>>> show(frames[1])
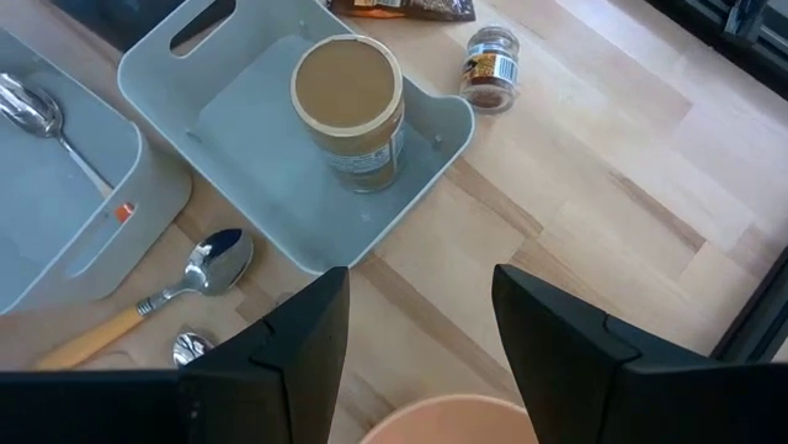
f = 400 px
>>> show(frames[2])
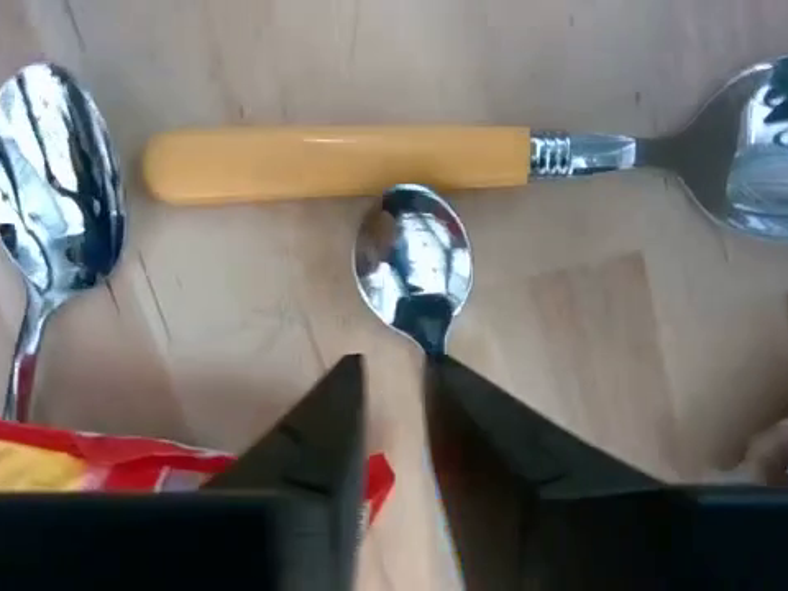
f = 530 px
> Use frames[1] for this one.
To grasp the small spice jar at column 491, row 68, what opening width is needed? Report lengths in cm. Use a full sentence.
The width of the small spice jar at column 491, row 68 is 4.1 cm.
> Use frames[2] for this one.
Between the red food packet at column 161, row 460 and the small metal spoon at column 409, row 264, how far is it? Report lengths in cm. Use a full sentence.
The vector from the small metal spoon at column 409, row 264 to the red food packet at column 161, row 460 has a length of 8.4 cm.
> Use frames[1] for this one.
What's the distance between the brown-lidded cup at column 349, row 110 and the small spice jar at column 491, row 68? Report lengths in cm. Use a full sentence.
The brown-lidded cup at column 349, row 110 and the small spice jar at column 491, row 68 sit about 13.6 cm from each other.
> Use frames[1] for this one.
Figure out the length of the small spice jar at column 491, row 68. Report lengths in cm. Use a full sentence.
At its longest, the small spice jar at column 491, row 68 measures roughly 6.4 cm.
